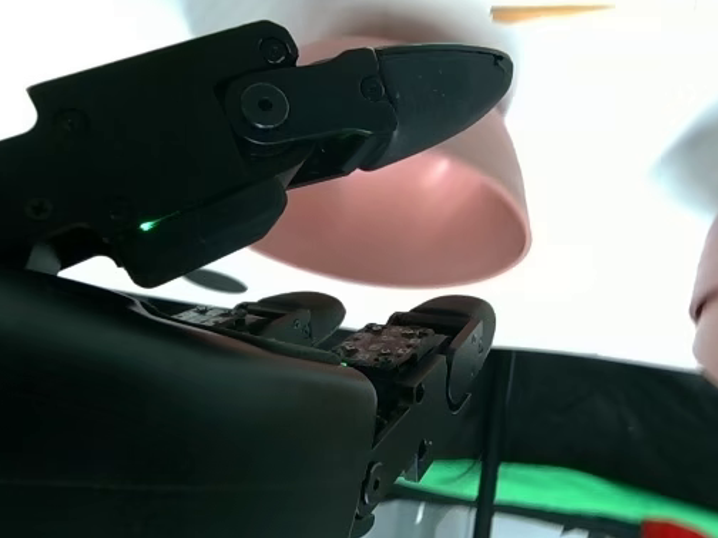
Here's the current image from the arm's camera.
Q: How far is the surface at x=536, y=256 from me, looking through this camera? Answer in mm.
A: I'd say 337 mm.
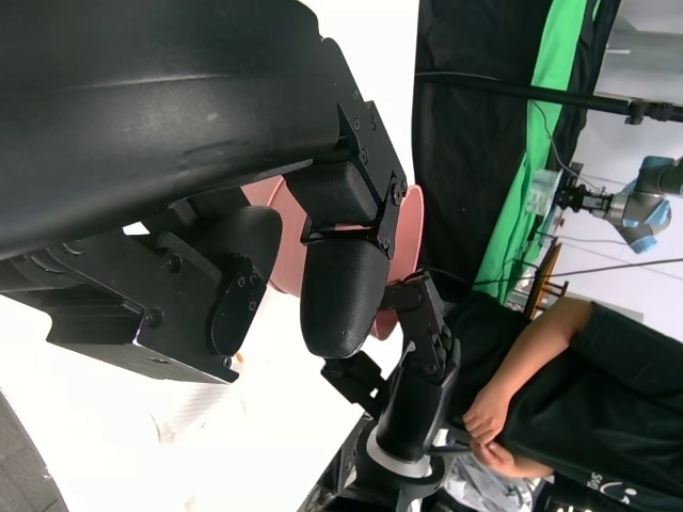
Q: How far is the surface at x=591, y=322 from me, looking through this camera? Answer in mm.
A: I'd say 837 mm.
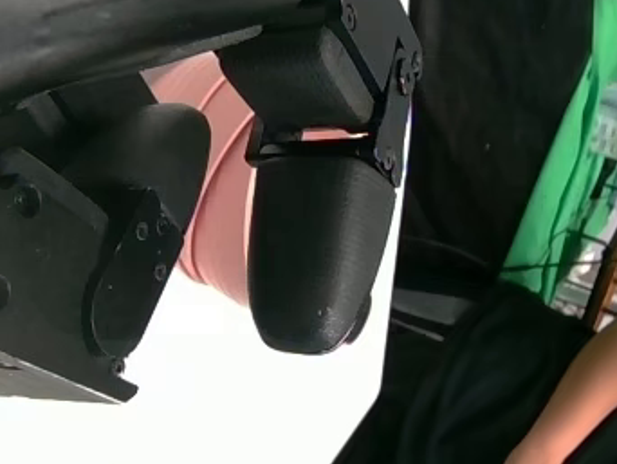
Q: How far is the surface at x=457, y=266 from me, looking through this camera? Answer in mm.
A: I'd say 1153 mm.
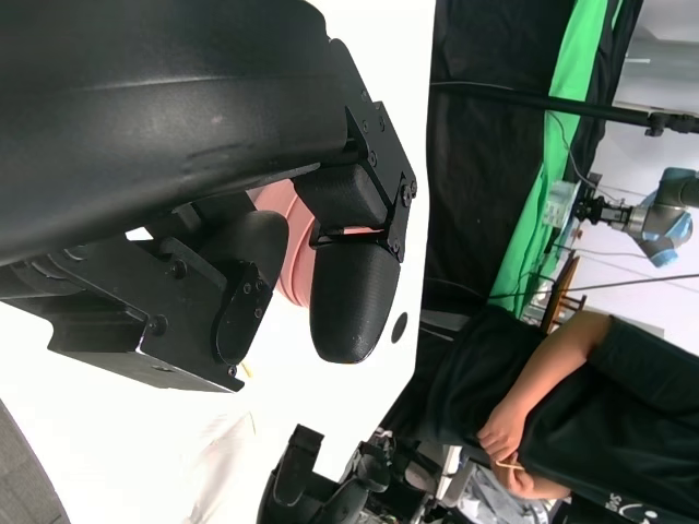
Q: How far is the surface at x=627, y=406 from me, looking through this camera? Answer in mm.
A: I'd say 816 mm.
